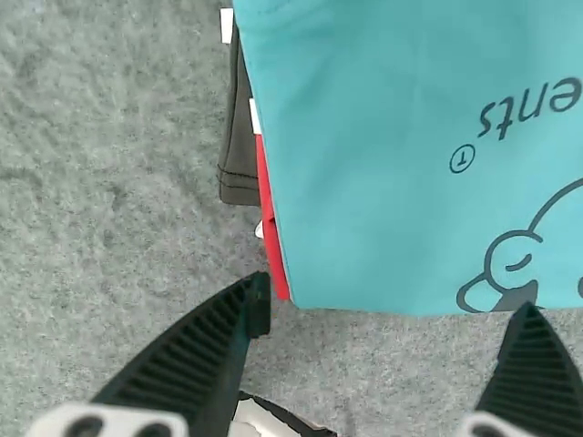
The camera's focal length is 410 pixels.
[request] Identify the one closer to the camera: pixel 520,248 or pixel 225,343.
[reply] Pixel 225,343, I think.
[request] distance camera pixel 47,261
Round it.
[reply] The camera is 9 inches from pixel 47,261.
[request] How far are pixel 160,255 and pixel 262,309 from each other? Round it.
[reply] Somewhere around 5 inches.
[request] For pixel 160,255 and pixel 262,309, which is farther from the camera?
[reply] Probably pixel 160,255.
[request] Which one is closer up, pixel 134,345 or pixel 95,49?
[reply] Pixel 95,49 is closer to the camera.
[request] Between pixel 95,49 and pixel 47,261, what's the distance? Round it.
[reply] It's about 5 inches.
